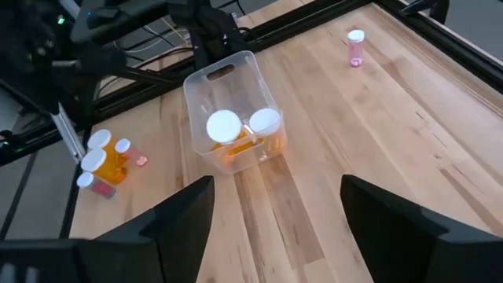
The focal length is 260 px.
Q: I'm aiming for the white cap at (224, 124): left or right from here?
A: left
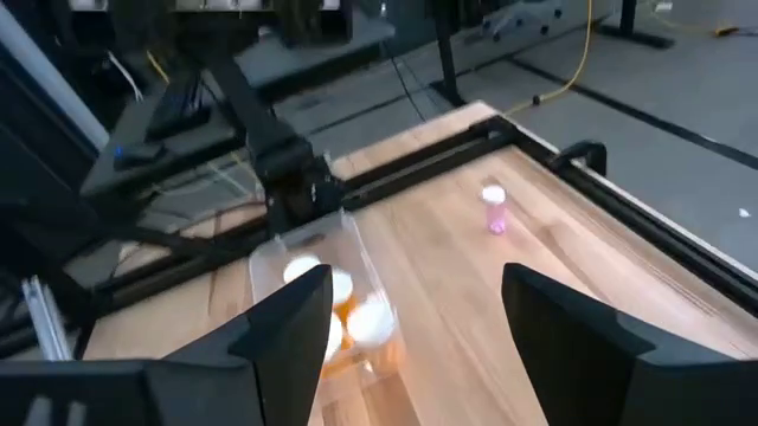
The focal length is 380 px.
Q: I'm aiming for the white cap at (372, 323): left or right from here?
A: left
